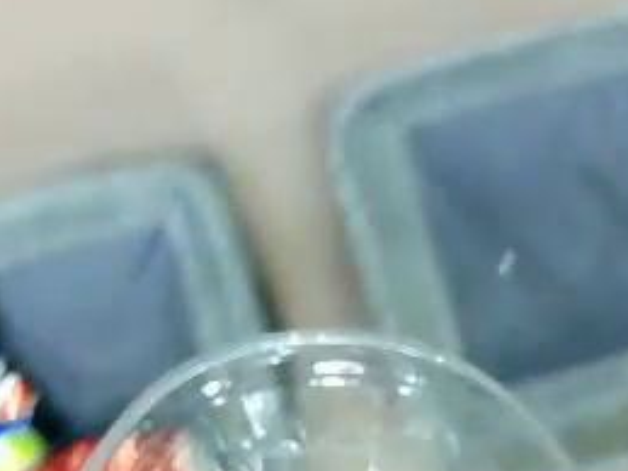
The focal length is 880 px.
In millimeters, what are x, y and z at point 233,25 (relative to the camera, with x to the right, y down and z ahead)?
(-42, -115, 477)

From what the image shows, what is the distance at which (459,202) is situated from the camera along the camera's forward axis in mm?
485

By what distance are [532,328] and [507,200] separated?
0.244 ft

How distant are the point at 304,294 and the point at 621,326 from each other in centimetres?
18.5

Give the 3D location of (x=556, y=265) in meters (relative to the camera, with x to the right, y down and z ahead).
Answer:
(0.137, 0.015, 0.492)

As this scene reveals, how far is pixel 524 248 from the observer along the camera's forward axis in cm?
49.0

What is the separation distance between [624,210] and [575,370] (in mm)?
96

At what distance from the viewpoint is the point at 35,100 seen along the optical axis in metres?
0.481

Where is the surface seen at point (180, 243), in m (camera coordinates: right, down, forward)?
(-0.072, 0.004, 0.483)

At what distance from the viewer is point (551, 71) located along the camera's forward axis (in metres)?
0.475

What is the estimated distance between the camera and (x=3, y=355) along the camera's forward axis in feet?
1.608

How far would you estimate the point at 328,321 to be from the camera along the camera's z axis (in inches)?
19.56

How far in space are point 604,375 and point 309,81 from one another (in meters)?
0.237

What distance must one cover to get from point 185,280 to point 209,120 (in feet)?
0.292

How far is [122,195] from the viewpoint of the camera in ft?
1.567

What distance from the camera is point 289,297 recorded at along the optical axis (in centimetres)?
49.5

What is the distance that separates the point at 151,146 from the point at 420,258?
0.159m

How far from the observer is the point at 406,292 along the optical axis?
0.485m
